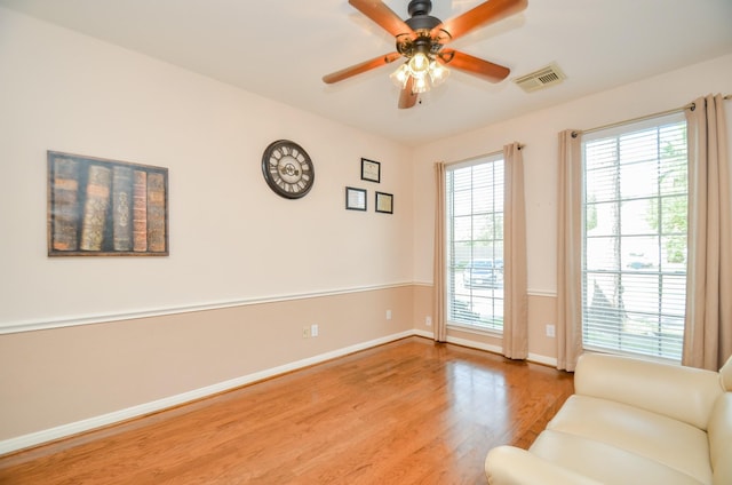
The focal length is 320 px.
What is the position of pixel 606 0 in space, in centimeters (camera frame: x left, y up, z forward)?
(-145, 146, 194)

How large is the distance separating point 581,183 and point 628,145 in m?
0.48

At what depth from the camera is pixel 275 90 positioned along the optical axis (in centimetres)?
302

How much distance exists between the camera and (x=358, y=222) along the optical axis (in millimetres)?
3986

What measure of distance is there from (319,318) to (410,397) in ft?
4.25

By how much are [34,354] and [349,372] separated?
235 centimetres

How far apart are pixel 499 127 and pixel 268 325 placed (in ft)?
11.1

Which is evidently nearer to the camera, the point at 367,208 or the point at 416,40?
the point at 416,40

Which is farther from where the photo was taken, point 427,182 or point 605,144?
point 427,182

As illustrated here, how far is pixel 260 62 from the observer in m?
2.57

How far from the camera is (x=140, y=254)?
7.93ft

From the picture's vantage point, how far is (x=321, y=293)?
3.57 metres

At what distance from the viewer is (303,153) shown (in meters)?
3.40

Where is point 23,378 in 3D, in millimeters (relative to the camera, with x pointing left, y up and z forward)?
(2122, -840, 2002)

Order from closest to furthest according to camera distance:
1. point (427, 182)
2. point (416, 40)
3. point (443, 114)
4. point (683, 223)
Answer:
point (416, 40)
point (683, 223)
point (443, 114)
point (427, 182)

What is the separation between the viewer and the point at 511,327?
3584 mm

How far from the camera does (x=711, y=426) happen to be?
1356 mm

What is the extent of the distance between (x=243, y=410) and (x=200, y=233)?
4.79 ft

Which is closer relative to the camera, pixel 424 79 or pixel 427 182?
pixel 424 79

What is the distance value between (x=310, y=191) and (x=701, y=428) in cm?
325

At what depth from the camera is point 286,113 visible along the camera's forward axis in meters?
3.29

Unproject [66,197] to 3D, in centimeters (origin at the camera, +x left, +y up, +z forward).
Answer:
(198, 30, 214)

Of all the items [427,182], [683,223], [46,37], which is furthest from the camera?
[427,182]
